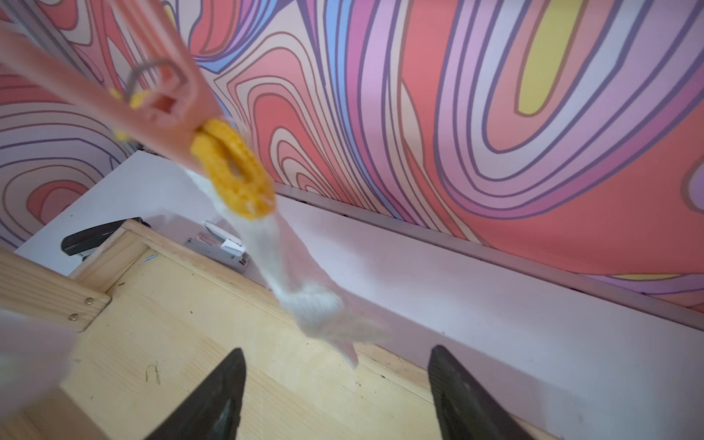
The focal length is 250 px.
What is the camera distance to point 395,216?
1.357ft

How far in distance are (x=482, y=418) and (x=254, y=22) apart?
1.224ft

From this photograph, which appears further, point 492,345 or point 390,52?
point 492,345

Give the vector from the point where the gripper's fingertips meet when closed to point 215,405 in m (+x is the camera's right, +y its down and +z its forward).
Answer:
(-0.040, 0.004, -0.018)

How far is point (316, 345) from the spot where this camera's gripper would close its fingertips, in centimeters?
22.1

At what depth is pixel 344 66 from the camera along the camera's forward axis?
28.1 cm

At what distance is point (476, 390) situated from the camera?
2.73 inches

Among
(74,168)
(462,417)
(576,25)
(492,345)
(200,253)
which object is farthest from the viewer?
(74,168)

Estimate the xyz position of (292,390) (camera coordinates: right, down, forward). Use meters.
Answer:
(-0.053, 0.176, 0.272)

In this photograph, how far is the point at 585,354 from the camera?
27.0cm

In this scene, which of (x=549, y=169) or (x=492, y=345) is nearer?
(x=549, y=169)

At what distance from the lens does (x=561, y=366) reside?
0.872 ft

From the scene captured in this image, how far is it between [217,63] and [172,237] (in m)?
0.267

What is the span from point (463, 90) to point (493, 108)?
0.035 metres

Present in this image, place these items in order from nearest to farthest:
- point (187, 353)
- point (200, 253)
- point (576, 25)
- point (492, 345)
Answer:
point (576, 25), point (492, 345), point (187, 353), point (200, 253)

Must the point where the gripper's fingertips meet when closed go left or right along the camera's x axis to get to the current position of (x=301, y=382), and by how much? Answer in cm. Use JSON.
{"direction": "left", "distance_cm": 4.3}

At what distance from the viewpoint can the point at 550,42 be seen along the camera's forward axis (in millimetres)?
196

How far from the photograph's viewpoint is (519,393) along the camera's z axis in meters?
0.255

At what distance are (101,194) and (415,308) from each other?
0.623 metres

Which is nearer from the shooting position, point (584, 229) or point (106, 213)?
point (584, 229)

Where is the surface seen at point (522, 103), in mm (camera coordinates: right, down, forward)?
(172, -102, 231)

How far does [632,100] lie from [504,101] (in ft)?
0.288

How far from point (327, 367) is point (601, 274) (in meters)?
0.363

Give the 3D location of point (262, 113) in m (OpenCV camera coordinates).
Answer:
(-0.121, -0.154, 0.384)

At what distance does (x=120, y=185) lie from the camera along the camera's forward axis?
50.5cm

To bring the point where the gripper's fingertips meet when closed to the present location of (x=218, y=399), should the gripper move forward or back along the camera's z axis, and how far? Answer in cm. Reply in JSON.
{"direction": "back", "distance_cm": 1.7}

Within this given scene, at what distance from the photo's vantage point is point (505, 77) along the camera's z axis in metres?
0.224
